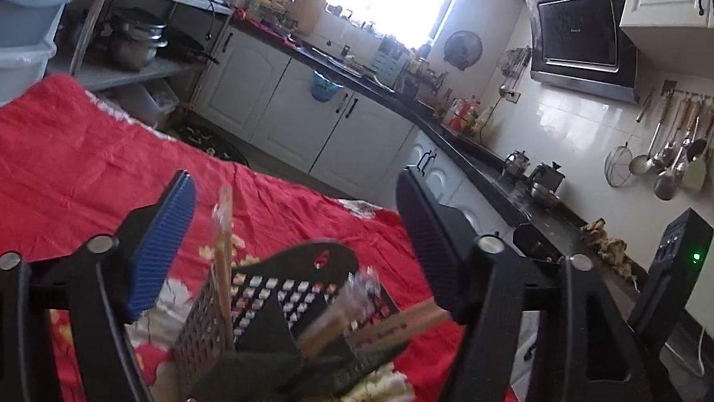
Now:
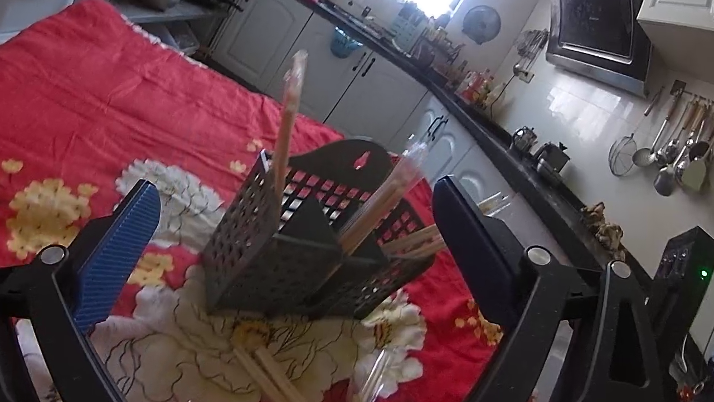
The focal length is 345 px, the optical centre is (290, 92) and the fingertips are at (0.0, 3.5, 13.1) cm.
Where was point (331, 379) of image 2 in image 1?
out of view
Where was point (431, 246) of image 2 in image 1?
[406, 331]
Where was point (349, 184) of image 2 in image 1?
[312, 280]
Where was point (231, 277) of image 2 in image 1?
[195, 380]
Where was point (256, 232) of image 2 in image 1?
[210, 347]
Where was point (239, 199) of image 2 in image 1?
[196, 309]
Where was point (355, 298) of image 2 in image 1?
[330, 383]
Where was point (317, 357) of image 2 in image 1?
out of view
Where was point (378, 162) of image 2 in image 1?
[340, 256]
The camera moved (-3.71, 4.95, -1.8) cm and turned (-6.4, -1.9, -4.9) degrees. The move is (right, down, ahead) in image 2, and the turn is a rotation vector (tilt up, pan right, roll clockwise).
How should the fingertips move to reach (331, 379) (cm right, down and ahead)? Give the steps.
Same point in image 1: out of view, so can't triangulate
Depth ~ 20.9 cm
Right of the camera ~ 3.4 cm
Down from the camera ~ 23.7 cm
From the fingertips = (right, down, depth) - fingertips = (3.4, 23.7, 20.9) - (0.0, 3.5, 13.1) = (3.4, 20.2, 7.8) cm
Is that point where the fingertips would close? no
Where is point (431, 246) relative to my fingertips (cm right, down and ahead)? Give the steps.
Same point in image 1: (406, 331)
Lens distortion: too large to triangulate
Depth ~ 26.5 cm
Right of the camera ~ 12.5 cm
Down from the camera ~ 13.6 cm
From the fingertips = (right, down, depth) - fingertips = (12.5, 13.6, 26.5) - (0.0, 3.5, 13.1) = (12.5, 10.1, 13.4) cm
Is that point where the fingertips would close? no
